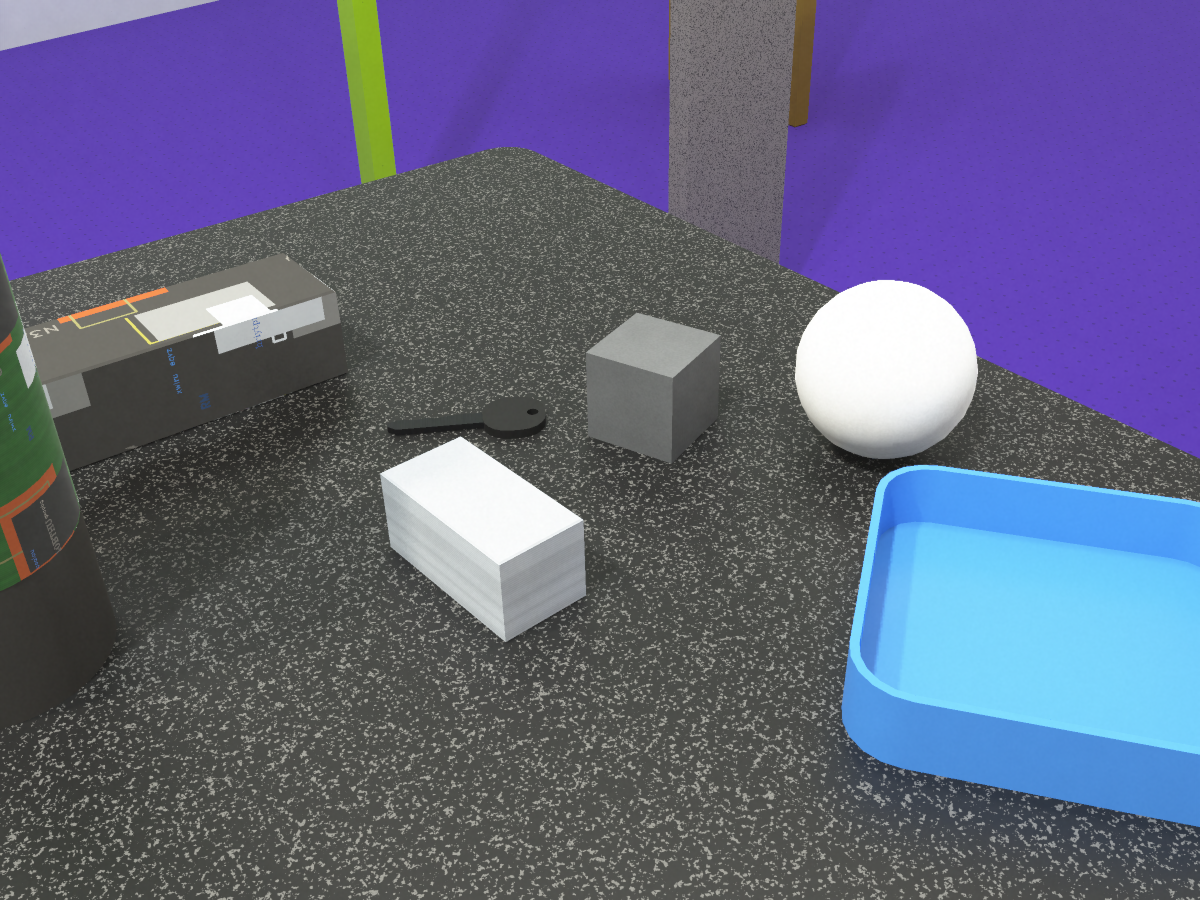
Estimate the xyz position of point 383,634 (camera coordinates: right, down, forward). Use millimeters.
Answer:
(-59, 50, 335)

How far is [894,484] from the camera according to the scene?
35.5cm

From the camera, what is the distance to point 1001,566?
349 mm

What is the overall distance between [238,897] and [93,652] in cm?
9.0

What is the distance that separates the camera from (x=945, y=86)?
265.8 centimetres

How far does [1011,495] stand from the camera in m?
0.35

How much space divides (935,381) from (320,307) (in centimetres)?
21.3

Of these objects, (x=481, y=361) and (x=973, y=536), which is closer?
(x=973, y=536)

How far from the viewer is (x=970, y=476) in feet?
1.16

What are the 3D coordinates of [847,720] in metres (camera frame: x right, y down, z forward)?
(0.061, 0.066, 0.300)

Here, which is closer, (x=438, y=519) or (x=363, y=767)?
(x=363, y=767)

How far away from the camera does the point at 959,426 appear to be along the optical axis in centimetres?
41.6

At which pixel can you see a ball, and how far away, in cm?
(886, 369), 36.4 cm

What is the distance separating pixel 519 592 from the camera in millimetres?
325

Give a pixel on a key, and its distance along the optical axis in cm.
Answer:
(492, 419), 41.9 cm

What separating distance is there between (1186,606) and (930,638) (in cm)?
7.3

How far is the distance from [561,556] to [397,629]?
5.0cm

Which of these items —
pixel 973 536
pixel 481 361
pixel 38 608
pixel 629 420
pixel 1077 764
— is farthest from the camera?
pixel 481 361

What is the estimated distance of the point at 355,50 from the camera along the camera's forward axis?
5.714 ft
